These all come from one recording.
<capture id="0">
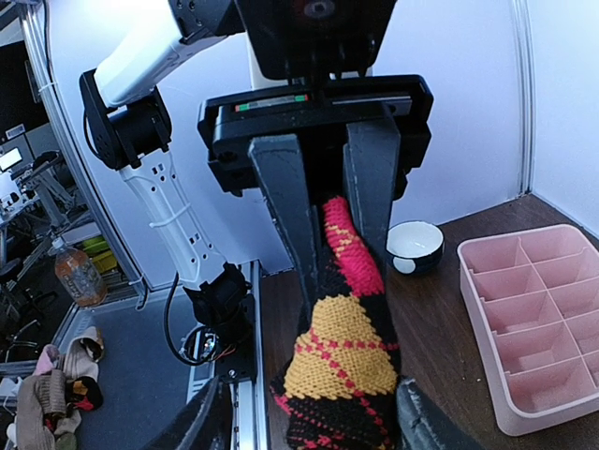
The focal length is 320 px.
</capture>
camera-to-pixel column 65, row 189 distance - 1019 mm.
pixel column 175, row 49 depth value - 214 mm.
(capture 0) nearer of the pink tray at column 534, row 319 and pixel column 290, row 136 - Pixel column 290, row 136.
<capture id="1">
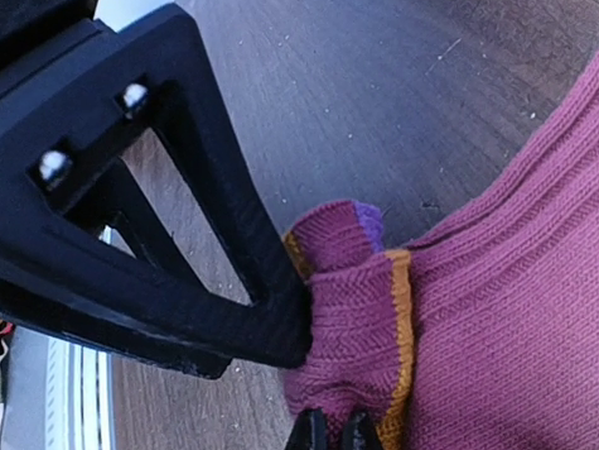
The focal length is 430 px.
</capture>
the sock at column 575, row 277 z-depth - 74 mm.
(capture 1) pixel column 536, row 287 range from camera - 80 mm.
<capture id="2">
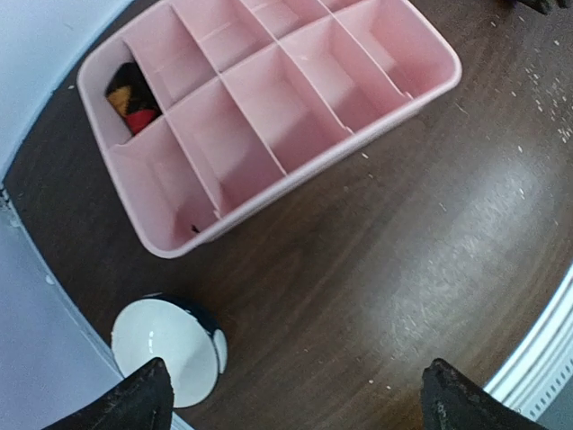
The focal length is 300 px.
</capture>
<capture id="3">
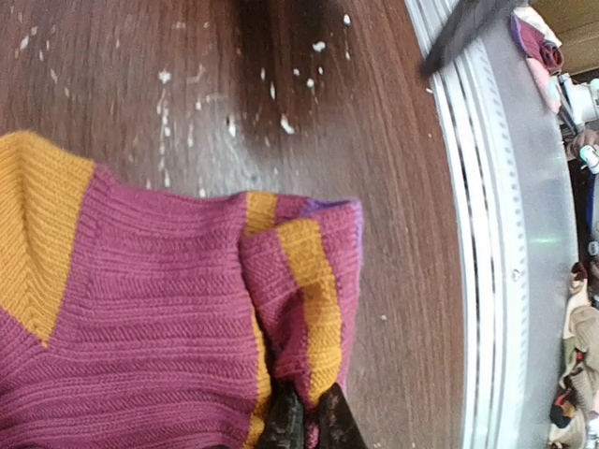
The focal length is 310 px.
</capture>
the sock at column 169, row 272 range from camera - 75 mm.
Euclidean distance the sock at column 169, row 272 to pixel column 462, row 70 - 247 mm.
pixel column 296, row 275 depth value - 80 mm.
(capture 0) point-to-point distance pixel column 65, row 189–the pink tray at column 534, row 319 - 1482 mm.
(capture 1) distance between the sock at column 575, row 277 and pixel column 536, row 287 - 9 mm.
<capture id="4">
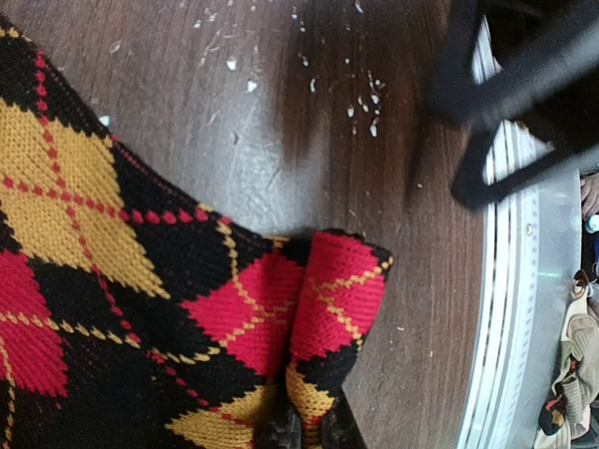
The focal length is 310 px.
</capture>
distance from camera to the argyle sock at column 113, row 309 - 61 mm.
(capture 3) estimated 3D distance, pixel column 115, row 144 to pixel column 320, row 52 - 92 mm.
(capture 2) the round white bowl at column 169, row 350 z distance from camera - 249 mm.
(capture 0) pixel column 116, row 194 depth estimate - 593 mm.
